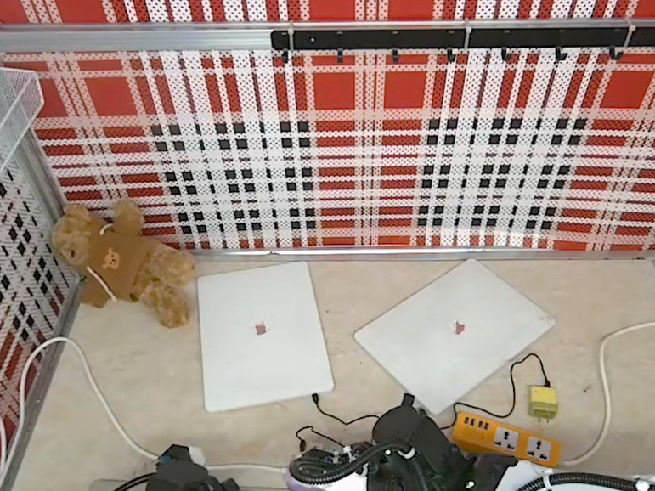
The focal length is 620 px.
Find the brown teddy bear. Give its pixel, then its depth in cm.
(115, 258), 111.7 cm
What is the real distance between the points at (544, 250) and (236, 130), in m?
0.659
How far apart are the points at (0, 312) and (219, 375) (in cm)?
36.7
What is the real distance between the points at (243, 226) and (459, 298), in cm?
45.3
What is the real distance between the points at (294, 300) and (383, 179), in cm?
28.0
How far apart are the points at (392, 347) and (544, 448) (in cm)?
31.2
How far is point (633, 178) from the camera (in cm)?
115.1
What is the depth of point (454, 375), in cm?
104.3
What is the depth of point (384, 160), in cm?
113.4
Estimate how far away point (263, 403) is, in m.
1.018
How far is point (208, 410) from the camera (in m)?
1.008
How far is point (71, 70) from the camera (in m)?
0.970
